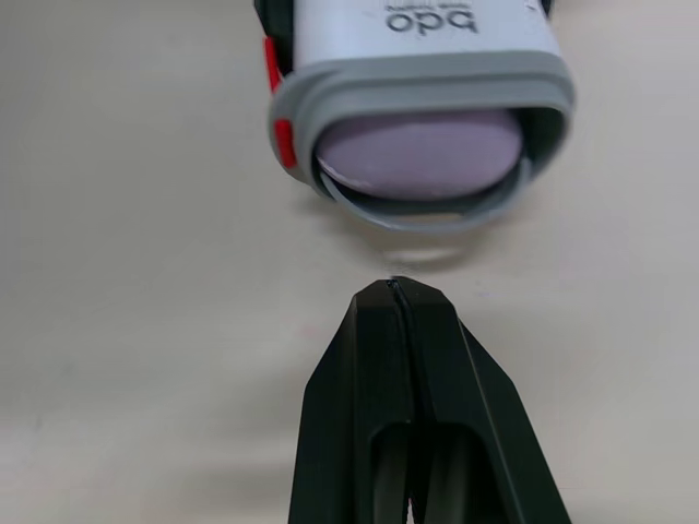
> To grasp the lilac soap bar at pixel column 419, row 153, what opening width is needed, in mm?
20 mm
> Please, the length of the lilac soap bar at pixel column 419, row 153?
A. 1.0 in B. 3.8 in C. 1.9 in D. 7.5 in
C. 1.9 in
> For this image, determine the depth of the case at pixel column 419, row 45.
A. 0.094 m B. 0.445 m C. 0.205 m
A. 0.094 m
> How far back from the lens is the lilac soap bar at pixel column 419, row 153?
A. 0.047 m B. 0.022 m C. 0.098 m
C. 0.098 m
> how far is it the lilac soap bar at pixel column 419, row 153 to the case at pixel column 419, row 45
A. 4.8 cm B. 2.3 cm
B. 2.3 cm
